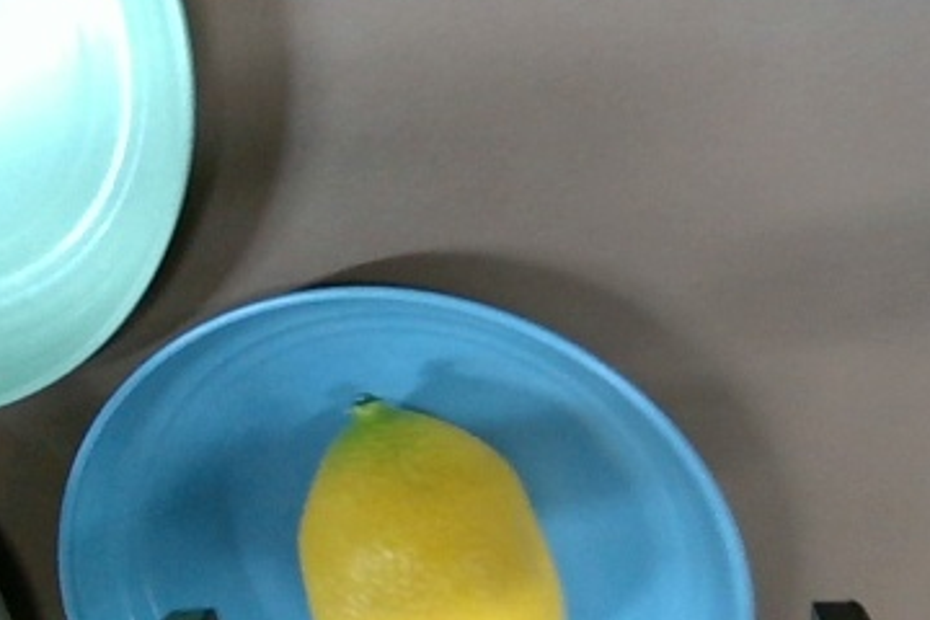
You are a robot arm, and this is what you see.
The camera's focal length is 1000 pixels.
### What lateral offset separates the lemon located at (430, 564) from the gripper's fingertips in centimetres?
Left: 2.5 centimeters

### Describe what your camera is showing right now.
A yellow lemon with a greenish tip sits on a blue dish, with part of a mint-green dish at the upper left, all on a plain grayish-brown surface.

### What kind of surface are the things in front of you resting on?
They are resting on a plain, matte grayish-brown surface.

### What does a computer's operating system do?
It manages the computer's hardware and lets other programs run on it.

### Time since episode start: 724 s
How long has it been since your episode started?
724 seconds

### Would moving the gripper 20 centimeters in its pointing direction leave it still before the lemon located at (430, 564)?
No

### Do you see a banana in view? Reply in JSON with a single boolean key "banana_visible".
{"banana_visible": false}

